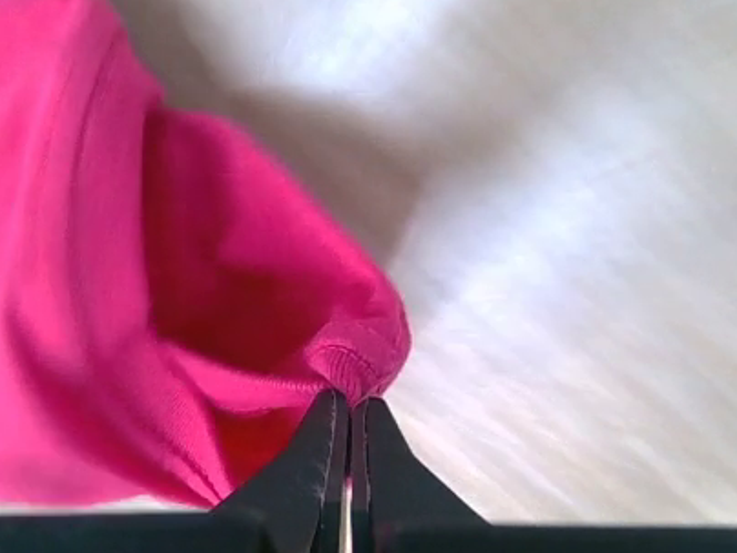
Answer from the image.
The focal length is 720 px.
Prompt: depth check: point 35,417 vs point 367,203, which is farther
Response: point 367,203

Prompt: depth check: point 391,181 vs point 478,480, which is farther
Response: point 478,480

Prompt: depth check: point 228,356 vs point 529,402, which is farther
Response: point 529,402

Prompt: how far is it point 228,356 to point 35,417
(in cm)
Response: approx. 5.3 cm

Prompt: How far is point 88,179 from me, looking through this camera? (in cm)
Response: approx. 17.7 cm

